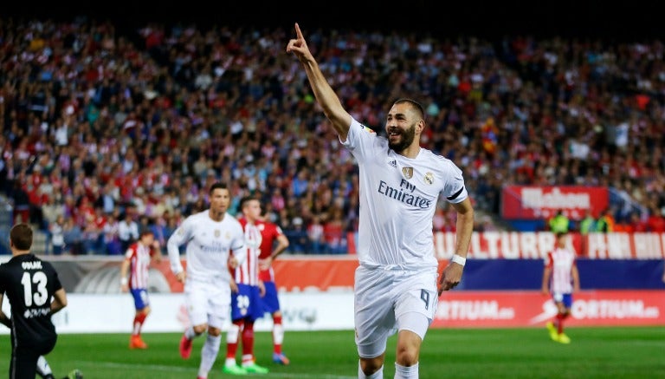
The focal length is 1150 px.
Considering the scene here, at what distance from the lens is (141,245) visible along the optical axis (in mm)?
20984

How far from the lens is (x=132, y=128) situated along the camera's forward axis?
30750mm

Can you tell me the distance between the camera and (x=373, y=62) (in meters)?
39.0

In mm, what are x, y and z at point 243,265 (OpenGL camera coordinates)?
(-1202, -1032, -15625)

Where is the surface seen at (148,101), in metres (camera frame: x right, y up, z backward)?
(-5.13, 2.46, -32.16)

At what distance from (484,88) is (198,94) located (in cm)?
1092

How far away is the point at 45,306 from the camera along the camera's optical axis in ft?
30.8

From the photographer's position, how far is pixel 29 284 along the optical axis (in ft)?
30.5

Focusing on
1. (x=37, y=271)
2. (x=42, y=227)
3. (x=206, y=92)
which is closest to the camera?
(x=37, y=271)

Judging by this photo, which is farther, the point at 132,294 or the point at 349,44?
the point at 349,44

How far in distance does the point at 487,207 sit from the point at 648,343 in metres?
12.7

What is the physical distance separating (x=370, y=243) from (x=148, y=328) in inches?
626

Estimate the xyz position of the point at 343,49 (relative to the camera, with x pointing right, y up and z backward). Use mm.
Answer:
(368, 4774, -39250)

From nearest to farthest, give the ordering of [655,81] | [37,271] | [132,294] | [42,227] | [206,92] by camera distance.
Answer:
[37,271] < [132,294] < [42,227] < [206,92] < [655,81]

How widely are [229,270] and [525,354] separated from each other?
219 inches

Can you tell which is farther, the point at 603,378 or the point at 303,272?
the point at 303,272

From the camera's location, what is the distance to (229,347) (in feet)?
50.1

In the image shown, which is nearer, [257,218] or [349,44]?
[257,218]

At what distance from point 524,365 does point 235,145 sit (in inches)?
664

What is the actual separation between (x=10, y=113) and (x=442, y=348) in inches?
567

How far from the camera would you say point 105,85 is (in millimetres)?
31812

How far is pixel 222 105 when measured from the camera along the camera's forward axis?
33594mm

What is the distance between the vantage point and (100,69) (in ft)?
106
